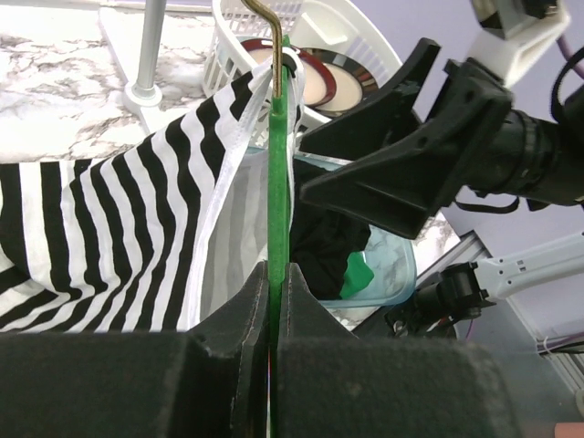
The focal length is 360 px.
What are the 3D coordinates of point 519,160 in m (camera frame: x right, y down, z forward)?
(0.149, -0.042, 0.234)

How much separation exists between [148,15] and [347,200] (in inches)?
15.68

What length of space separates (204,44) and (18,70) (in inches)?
13.26

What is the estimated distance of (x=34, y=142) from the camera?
18.67 inches

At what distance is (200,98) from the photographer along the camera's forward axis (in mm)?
653

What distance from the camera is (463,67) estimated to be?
22.3cm

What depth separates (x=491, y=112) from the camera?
7.01 inches

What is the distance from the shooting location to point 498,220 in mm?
837

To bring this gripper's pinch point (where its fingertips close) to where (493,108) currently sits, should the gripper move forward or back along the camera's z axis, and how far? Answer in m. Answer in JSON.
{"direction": "forward", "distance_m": 0.028}

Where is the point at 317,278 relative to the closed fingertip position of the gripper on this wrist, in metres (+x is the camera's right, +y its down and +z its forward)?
(0.038, 0.059, 0.355)

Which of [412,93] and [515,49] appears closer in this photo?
[515,49]

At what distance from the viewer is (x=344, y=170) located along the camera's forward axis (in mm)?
221

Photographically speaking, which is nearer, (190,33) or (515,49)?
(515,49)

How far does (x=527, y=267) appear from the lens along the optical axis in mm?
515

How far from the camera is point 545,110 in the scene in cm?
68.7

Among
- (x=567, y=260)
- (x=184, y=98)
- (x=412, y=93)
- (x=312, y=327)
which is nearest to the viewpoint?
(x=312, y=327)

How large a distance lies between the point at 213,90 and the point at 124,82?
0.471ft

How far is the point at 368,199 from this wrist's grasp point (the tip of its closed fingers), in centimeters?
10.4

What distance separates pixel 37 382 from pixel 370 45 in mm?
874

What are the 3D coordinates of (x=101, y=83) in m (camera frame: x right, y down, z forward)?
(-0.308, -0.224, 0.566)

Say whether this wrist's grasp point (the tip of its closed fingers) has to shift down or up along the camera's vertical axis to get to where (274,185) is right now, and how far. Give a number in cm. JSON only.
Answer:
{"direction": "up", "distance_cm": 3.1}

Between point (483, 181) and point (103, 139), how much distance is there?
1.666 feet

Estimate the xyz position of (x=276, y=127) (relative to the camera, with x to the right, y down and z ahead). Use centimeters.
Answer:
(-0.6, -3.2, 11.9)

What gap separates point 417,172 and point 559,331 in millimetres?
830

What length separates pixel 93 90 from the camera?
55.2 cm

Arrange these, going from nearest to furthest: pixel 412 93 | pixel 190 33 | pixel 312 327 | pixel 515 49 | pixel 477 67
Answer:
pixel 312 327
pixel 515 49
pixel 477 67
pixel 412 93
pixel 190 33

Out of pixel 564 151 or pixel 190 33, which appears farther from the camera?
pixel 190 33
